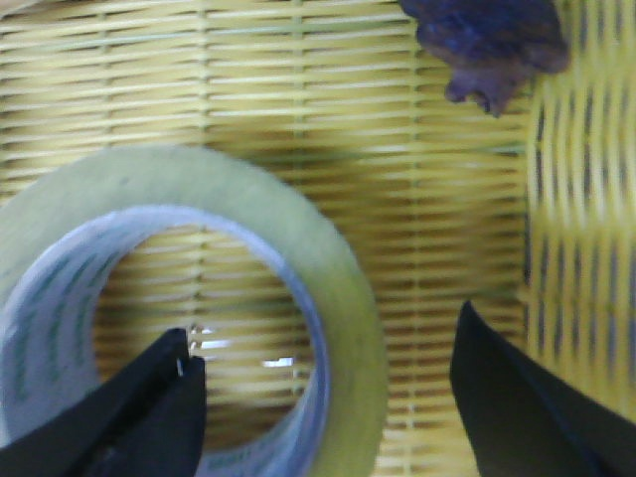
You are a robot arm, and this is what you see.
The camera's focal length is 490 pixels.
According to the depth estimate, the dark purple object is 13.6 centimetres from the camera.
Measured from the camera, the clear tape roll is 11.8 centimetres away.
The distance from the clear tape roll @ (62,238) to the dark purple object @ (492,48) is 12.3 centimetres.
